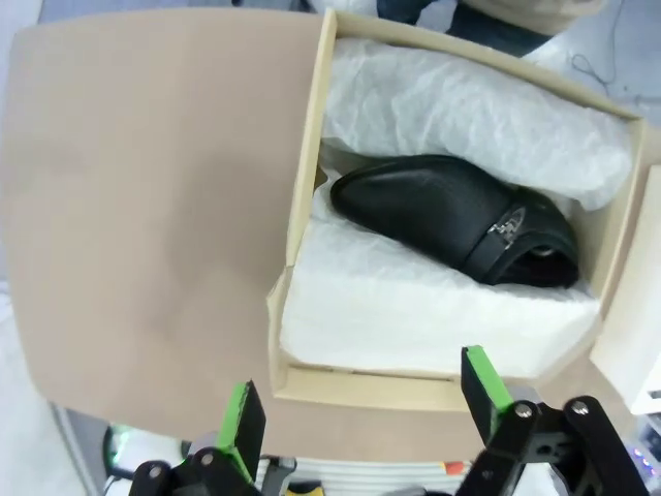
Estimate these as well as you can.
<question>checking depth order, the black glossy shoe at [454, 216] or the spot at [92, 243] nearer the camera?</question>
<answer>The black glossy shoe at [454, 216].</answer>
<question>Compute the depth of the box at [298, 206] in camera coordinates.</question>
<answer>293 millimetres.</answer>
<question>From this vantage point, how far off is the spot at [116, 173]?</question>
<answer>380 millimetres.</answer>
